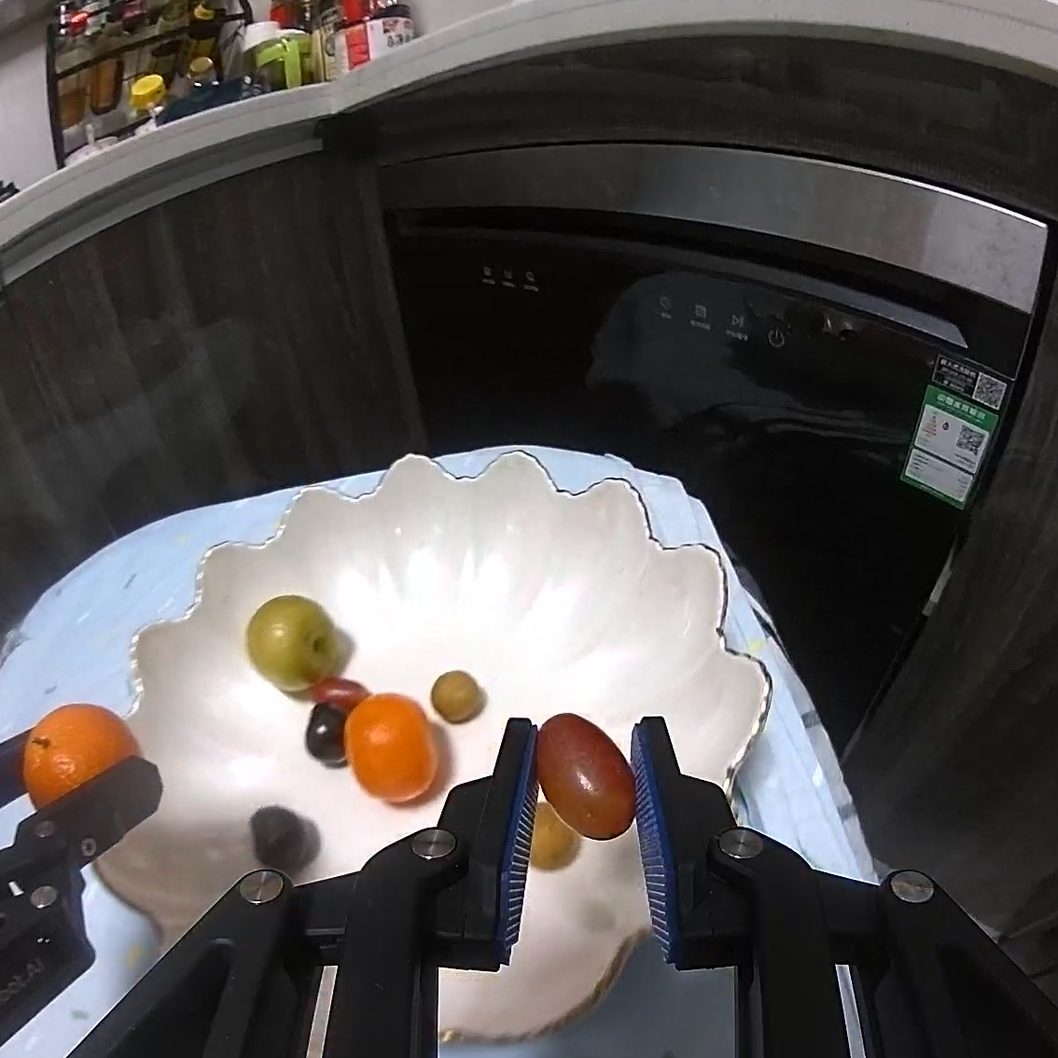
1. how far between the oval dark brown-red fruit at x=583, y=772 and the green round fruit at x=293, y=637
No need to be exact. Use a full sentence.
The oval dark brown-red fruit at x=583, y=772 and the green round fruit at x=293, y=637 sit about 0.19 m from each other.
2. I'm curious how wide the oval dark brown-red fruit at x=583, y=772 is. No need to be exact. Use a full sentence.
The width across the oval dark brown-red fruit at x=583, y=772 works out to 0.02 m.
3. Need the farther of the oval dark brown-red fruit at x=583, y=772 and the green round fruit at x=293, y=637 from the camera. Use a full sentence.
Comparing the green round fruit at x=293, y=637 and the oval dark brown-red fruit at x=583, y=772, the more distant object is the green round fruit.
